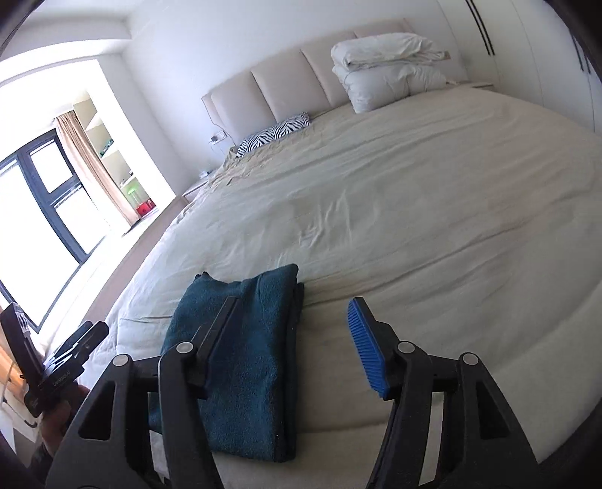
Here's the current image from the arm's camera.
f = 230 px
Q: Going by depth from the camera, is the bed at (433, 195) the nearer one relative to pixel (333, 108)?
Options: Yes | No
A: Yes
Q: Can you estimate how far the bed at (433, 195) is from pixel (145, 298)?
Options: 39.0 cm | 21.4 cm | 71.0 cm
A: 71.0 cm
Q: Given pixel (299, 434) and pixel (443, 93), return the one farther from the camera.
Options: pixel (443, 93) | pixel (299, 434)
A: pixel (443, 93)
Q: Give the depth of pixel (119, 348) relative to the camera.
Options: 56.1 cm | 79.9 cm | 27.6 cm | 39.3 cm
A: 39.3 cm
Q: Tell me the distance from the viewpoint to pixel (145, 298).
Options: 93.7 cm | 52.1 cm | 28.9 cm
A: 52.1 cm
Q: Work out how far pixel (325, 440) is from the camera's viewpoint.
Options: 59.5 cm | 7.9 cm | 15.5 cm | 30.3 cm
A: 15.5 cm
